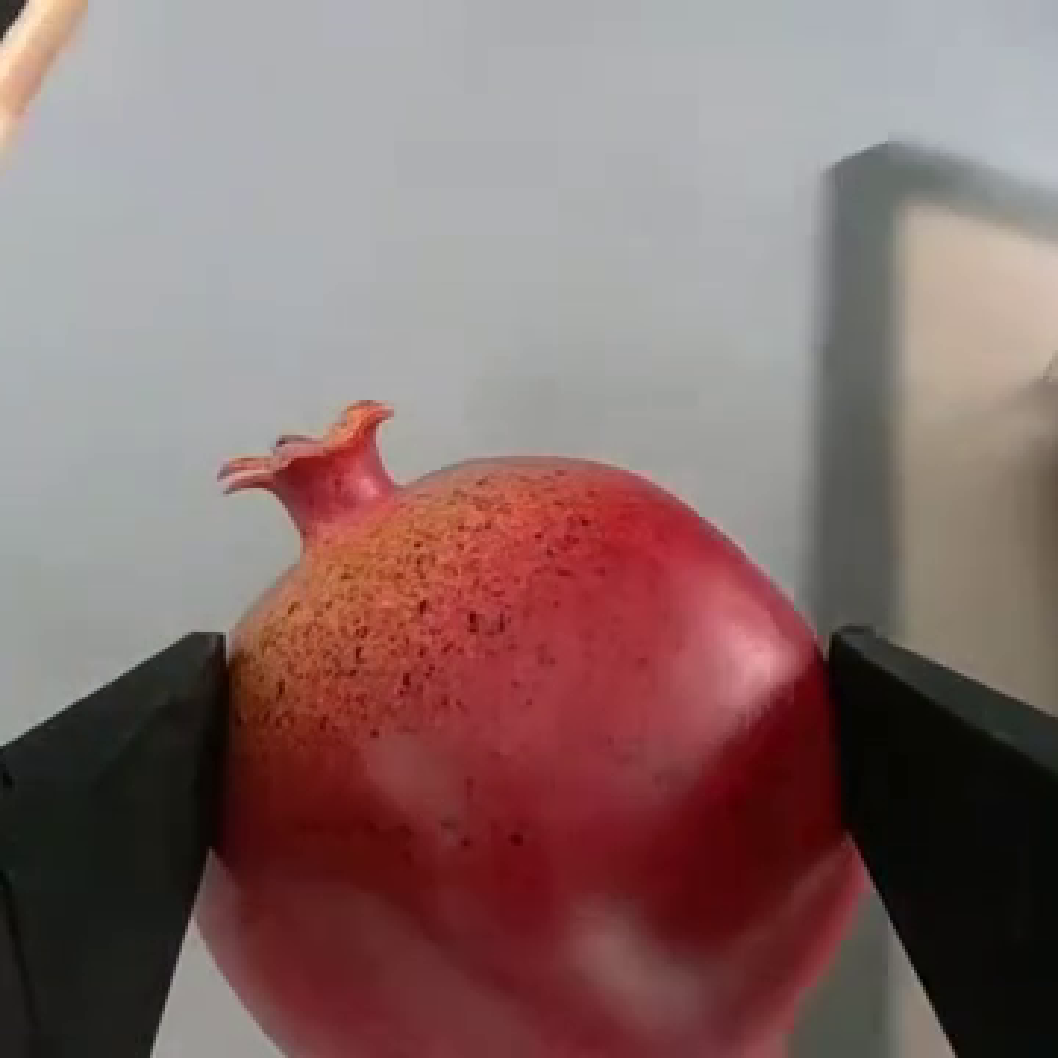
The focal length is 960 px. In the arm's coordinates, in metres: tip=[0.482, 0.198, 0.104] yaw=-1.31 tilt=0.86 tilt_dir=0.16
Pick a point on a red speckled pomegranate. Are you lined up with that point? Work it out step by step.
Red speckled pomegranate: pixel (524, 768)
Where the gripper would land if it went straight down: (546, 687)
Gap right in the image ≈ -0.007 m
Gap up in the image ≈ -0.015 m
Image right, in the arm's axes = (cos(yaw), sin(yaw)) = (cos(-1.31), sin(-1.31)) = (0.258, -0.966)
Image up, in the arm's axes = (-sin(yaw), cos(yaw)) = (0.966, 0.258)
Move = gap right × image right + gap up × image up = -0.007 × (0.258, -0.966) + (-0.015) × (0.966, 0.258) = (-0.016, 0.003) m
Goal = tip + move = (0.482, 0.198) + (-0.016, 0.003) = (0.466, 0.201) m
Distance to move = √((-0.016)² + 0.003²) = 0.016 m
Lined up (within 0.02 m)? 0.016 < 0.02, so yes
